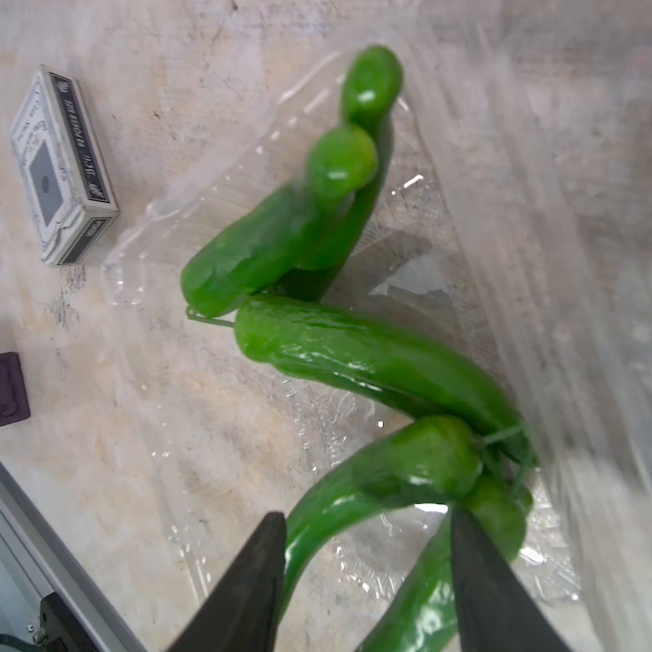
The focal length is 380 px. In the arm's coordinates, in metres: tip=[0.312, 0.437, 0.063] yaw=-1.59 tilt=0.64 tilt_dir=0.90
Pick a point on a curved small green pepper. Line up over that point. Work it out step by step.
Curved small green pepper: pixel (367, 481)
Going straight down, the gripper lands at: (386, 520)
Offset right in the image ≈ -0.006 m
Offset up in the image ≈ 0.009 m
Image right, in the arm's axes = (cos(yaw), sin(yaw)) = (cos(-1.59), sin(-1.59)) = (-0.019, -1.000)
Image up, in the arm's axes = (-sin(yaw), cos(yaw)) = (1.000, -0.019)
Move = offset right × image right + offset up × image up = -0.006 × (-0.019, -1.000) + 0.009 × (1.000, -0.019) = (0.009, 0.006) m
Goal = tip + move = (0.312, 0.437) + (0.009, 0.006) = (0.321, 0.443) m
Distance to move = √(0.009² + 0.006²) = 0.011 m
Lined up before the move (within 0.02 m)? 0.011 < 0.02, so yes
